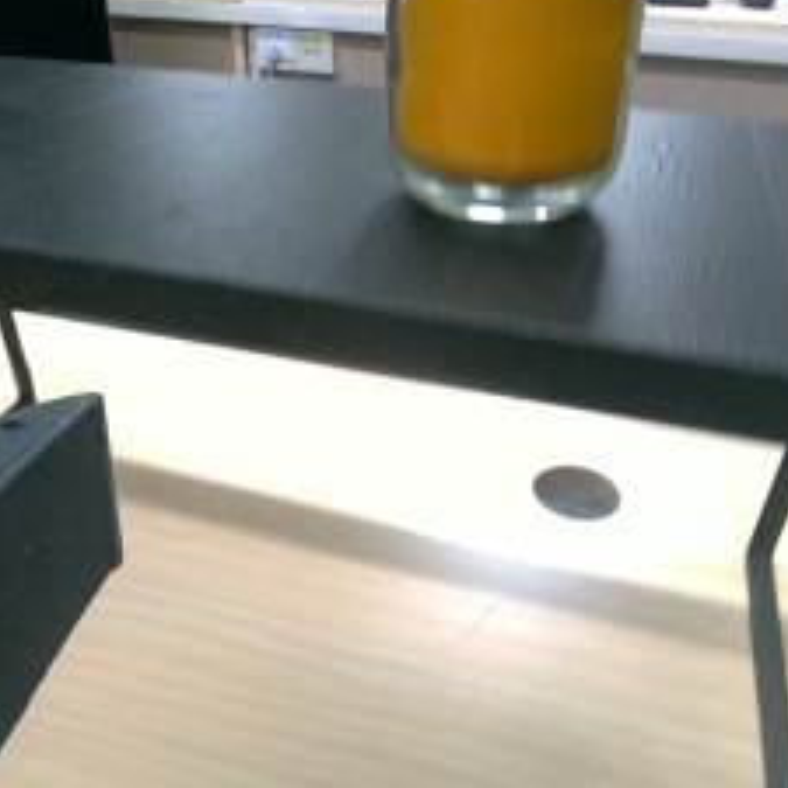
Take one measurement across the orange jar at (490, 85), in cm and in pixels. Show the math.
Real size ≈ 5.9 cm
Opposite edges: (390, 85), (628, 85)
Size in the image = 628 − 390 = 238 px
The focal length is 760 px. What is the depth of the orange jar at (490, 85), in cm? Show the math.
Distance = focal length × real size ÷ size in the image = 760 × 5.9 ÷ 238 = 18.8 cm
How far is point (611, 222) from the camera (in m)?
0.206
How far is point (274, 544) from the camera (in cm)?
37.0
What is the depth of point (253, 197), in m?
0.213
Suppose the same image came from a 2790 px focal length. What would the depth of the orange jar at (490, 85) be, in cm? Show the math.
Distance = focal length × real size ÷ size in the image = 2790 × 5.9 ÷ 238 = 69.2 cm
